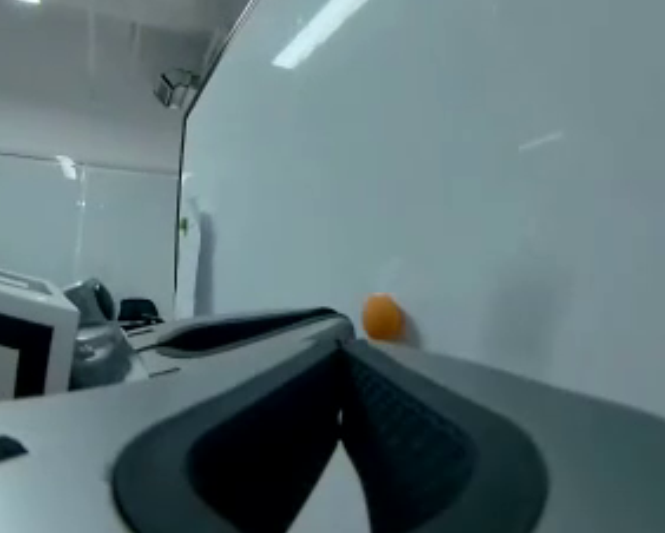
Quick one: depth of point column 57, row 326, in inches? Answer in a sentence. Point column 57, row 326 is at a depth of 3.5 in.
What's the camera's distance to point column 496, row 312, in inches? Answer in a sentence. From the viewpoint of this photo, point column 496, row 312 is 6.1 in away.
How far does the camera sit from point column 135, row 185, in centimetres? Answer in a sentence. Point column 135, row 185 has a depth from the camera of 291.8 cm.
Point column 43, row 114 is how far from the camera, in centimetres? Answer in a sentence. Looking through the camera, point column 43, row 114 is about 243.1 cm away.
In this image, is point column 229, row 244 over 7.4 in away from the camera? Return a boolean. True
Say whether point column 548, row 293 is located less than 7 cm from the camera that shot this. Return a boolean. False
